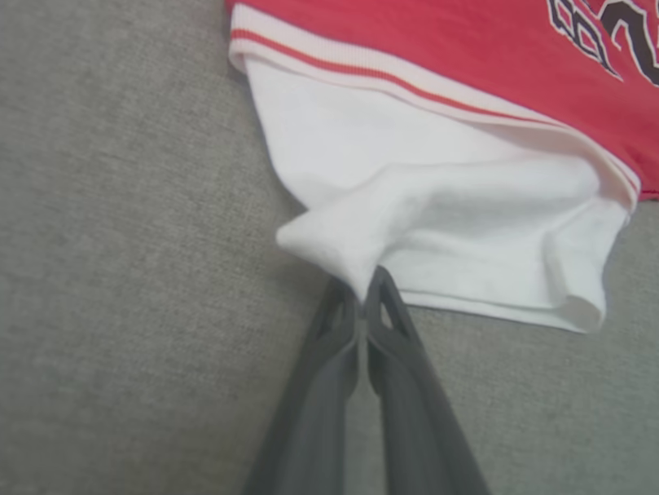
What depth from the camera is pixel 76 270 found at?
0.314 feet

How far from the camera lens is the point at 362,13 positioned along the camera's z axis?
0.466ft

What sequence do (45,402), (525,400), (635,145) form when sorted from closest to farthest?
1. (45,402)
2. (525,400)
3. (635,145)

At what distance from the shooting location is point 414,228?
0.378ft

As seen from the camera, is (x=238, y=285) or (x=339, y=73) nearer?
(x=238, y=285)

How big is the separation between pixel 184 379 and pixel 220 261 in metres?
0.029

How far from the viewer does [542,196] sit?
0.127m

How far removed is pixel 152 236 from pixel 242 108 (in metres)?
0.047

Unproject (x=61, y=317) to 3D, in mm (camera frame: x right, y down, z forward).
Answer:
(-59, 15, 92)

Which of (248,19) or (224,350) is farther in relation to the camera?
(248,19)

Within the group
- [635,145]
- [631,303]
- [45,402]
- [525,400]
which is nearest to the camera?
[45,402]

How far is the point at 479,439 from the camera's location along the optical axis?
4.24 inches

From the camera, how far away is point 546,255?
12.9 centimetres

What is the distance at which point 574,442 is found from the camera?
0.115 metres

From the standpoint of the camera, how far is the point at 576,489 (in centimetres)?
11.0

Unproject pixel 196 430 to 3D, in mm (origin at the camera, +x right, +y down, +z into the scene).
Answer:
(-30, 42, 93)

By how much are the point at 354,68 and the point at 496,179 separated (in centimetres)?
5.9

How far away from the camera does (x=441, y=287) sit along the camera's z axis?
0.118m

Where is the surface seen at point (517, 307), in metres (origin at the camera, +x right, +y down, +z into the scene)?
(0.060, 0.019, 0.123)

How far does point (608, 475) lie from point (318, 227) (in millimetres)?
118

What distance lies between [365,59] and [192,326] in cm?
10.0

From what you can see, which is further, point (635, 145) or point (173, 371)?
point (635, 145)
